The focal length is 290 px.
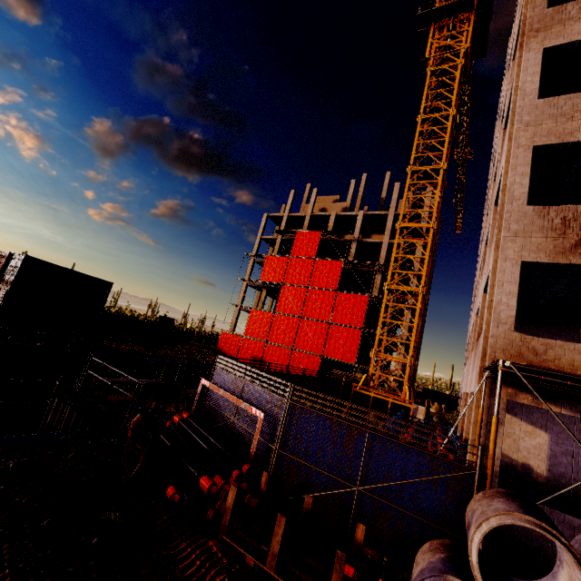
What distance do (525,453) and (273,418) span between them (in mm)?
13094

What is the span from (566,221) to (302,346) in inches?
1141

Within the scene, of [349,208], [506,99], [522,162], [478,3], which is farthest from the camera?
[349,208]

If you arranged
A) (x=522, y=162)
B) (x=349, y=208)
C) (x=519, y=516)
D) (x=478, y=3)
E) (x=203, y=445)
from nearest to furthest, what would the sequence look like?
(x=519, y=516) < (x=203, y=445) < (x=522, y=162) < (x=478, y=3) < (x=349, y=208)

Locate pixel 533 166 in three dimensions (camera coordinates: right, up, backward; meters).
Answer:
(8.99, 4.59, -10.75)

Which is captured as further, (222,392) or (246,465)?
(222,392)

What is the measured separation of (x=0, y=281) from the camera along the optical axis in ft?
67.9

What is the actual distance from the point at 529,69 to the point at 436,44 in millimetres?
21633

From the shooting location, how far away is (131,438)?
629 cm

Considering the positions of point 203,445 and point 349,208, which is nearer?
point 203,445

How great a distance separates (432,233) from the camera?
21094mm

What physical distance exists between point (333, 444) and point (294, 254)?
3444 cm

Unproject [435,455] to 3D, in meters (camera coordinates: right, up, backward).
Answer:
(2.72, -3.10, -5.46)

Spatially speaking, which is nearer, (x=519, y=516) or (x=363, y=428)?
(x=519, y=516)

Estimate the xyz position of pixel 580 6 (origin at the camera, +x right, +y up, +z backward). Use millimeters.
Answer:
(9953, 9735, -9969)

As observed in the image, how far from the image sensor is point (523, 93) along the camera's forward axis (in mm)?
10008

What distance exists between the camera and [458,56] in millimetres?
28281

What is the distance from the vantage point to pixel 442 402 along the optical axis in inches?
1266

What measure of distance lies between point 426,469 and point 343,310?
28.9m

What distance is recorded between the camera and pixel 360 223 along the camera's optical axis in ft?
127

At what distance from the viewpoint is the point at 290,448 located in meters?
6.83

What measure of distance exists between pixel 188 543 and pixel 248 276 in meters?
41.1

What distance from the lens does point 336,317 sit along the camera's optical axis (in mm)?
34312
